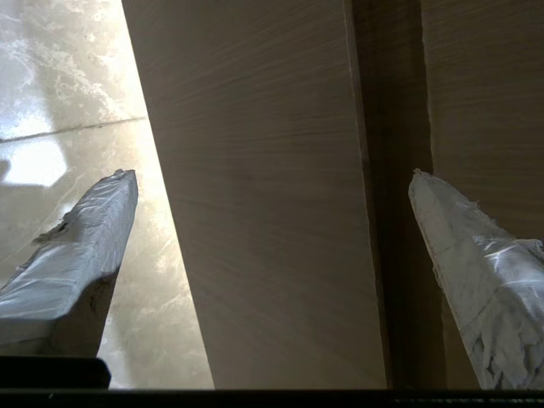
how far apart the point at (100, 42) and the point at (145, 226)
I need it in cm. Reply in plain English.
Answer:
I get 28.6 cm.
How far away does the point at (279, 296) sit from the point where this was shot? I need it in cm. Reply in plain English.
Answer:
It's about 25.1 cm away.
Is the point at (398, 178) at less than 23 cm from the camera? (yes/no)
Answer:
yes
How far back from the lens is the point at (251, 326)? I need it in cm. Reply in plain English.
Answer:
The camera is 29.7 cm from the point at (251, 326).
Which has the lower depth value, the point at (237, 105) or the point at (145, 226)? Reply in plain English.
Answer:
That's the point at (237, 105).
